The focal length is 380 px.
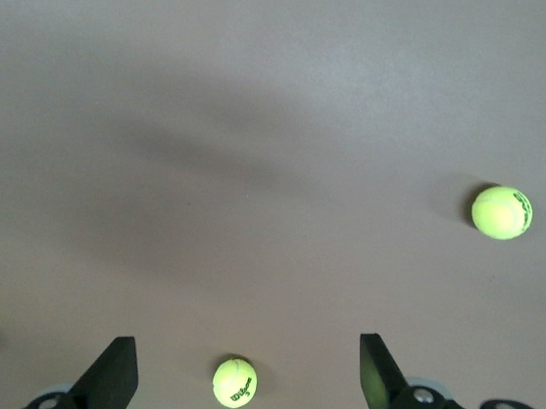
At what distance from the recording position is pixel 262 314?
58.2cm

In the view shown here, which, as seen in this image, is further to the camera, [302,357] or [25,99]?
[302,357]

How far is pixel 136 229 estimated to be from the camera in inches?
21.84

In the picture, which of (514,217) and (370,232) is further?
(370,232)

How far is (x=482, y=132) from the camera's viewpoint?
1.565ft

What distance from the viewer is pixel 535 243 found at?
1.692ft

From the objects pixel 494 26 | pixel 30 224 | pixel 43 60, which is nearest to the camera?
pixel 494 26

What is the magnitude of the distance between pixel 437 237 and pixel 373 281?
10.9 centimetres

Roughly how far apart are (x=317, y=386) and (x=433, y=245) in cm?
29.9

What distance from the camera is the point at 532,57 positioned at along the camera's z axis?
1.466 ft

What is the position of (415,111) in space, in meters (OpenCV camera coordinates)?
(0.179, -0.118, 0.475)

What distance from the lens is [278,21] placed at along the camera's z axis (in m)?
0.46

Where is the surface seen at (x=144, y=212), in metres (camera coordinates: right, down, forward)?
(-0.185, 0.012, 0.545)

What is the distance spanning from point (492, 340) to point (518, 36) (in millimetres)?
426

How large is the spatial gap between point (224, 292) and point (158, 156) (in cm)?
22.4

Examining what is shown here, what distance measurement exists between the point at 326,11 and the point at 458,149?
9.43 inches

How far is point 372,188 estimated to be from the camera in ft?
1.67

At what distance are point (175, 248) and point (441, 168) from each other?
0.39 metres

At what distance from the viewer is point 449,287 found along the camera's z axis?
0.55 metres

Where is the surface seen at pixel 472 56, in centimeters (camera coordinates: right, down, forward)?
(24.1, -17.9, 45.1)

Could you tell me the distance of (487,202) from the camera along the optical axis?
0.46 metres

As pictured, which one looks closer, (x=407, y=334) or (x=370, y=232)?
(x=370, y=232)

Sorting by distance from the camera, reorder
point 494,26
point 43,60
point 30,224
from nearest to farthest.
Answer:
point 494,26 → point 43,60 → point 30,224
